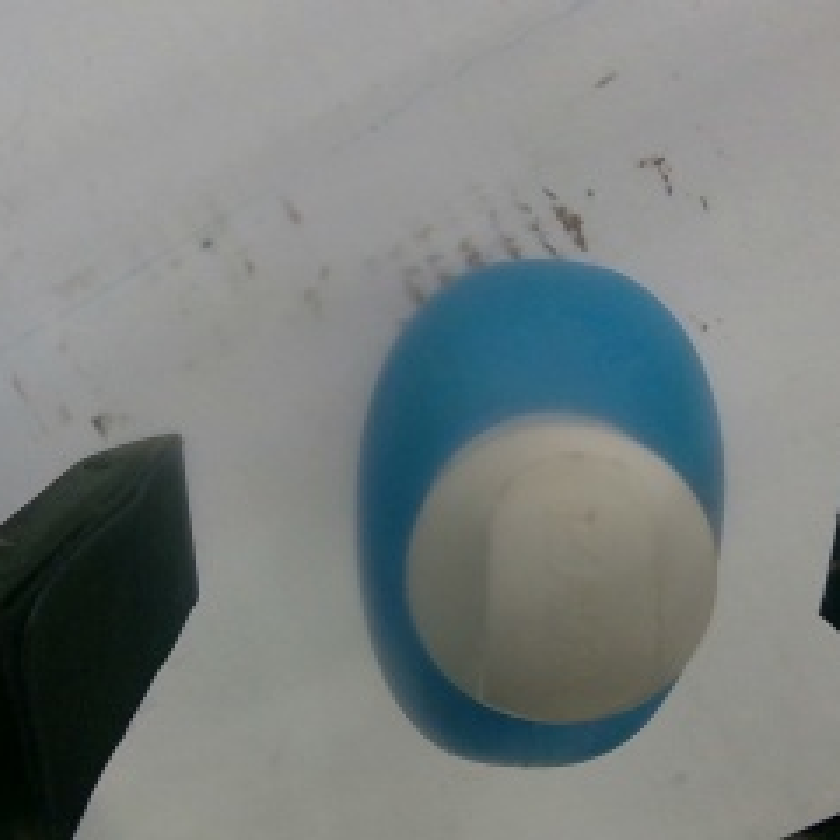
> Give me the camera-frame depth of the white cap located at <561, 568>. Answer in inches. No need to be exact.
~3 inches
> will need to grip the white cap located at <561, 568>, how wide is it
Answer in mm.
~31 millimetres
